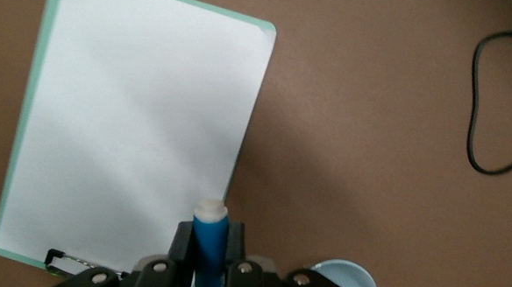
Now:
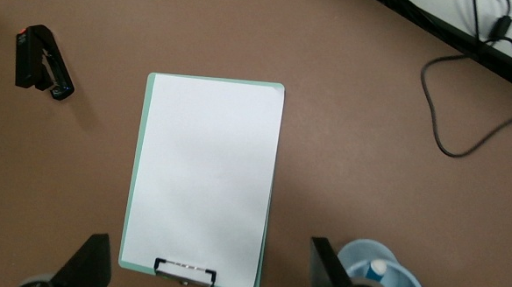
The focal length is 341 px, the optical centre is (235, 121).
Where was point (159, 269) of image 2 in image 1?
[52, 264]
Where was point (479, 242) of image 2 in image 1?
[480, 280]
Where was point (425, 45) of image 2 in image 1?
[492, 9]
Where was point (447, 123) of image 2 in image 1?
[488, 127]
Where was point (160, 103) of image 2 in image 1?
[74, 18]
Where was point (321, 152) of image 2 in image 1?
[311, 137]
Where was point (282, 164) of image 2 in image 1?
[253, 144]
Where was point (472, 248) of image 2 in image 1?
[469, 285]
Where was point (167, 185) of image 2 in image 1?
[75, 148]
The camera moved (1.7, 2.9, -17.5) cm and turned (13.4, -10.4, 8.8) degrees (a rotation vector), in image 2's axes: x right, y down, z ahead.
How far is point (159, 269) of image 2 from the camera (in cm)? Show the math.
Same point in image 1: (52, 264)
Lens distortion: small
With the camera's turn undone = (52, 264) rotated by (-13.4, 10.4, -8.8) degrees = (137, 379)
Parallax in y = 379 - 269 = 110 px
Pixels from centre = 379 - 121 = 258 px
Depth = (focal length · move down - pixels from centre · move ahead) / parallax = (341 · 2.9 - 258 · (-17.5)) / 110 = (988.9 - (-4515)) / 110 = 5503.9 / 110 = 50.0 cm
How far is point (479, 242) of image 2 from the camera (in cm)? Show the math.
Same point in image 1: (480, 280)
Lens distortion: small
With the camera's turn undone = (480, 280) rotated by (-13.4, 10.4, -8.8) degrees = (682, 374)
Parallax in x = 682 - 479 = 203 px
Pixels from centre = 682 - 235 = 447 px
Depth = (focal length · move right - pixels from centre · move ahead) / parallax = (341 · 1.7 - 447 · (-17.5)) / 203 = (579.7 - (-7822.5)) / 203 = 8402.2 / 203 = 41.4 cm
